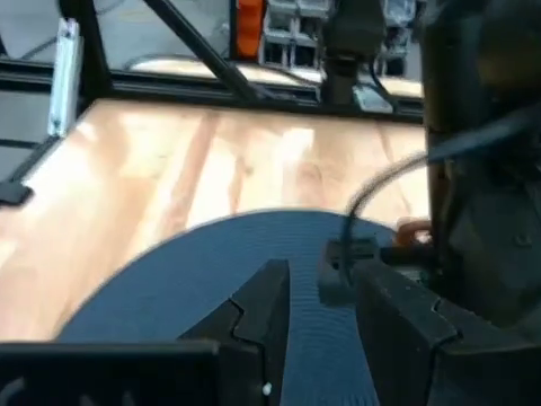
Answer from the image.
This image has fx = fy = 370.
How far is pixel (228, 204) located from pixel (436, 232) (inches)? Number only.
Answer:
9.7
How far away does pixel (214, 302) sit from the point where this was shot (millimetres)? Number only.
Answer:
292
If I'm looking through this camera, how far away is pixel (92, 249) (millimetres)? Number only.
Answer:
332
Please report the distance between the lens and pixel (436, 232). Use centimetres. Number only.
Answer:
18.1
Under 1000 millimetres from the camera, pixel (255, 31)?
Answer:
No.
